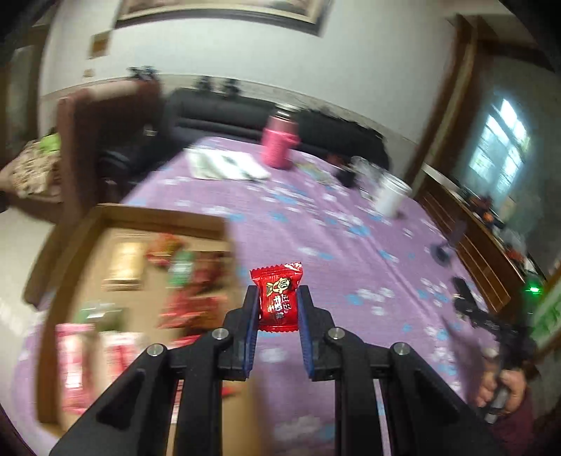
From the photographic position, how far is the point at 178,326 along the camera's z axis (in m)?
0.173

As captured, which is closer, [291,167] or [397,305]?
[397,305]

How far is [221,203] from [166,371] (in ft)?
1.192

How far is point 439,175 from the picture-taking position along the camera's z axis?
112.0 centimetres

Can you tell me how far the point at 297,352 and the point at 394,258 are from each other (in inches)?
12.49

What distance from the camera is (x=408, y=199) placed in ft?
2.517

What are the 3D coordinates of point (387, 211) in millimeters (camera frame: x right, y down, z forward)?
(312, -69, 562)

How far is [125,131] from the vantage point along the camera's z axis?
1.077 m

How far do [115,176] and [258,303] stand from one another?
4.370 ft

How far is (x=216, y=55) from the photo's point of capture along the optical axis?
1.196 metres

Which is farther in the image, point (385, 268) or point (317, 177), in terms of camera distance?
point (317, 177)

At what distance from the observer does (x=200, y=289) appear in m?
0.241

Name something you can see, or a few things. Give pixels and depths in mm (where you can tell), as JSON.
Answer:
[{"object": "pink bottle", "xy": [278, 143], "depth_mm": 553}, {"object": "brown chair", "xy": [91, 140]}, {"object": "white canister", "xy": [391, 195], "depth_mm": 532}, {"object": "open cardboard box", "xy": [105, 218], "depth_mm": 243}, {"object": "flat white pack", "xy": [224, 164], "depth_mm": 525}, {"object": "purple flowered tablecloth", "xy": [350, 245], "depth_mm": 407}]

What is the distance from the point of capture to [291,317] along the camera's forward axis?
0.360 ft

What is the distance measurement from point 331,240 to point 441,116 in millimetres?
1766

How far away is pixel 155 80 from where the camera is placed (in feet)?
3.827

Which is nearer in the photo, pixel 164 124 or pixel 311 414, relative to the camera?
pixel 311 414

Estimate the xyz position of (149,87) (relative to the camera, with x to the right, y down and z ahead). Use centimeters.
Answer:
(-96.0, -110.2, 109.7)
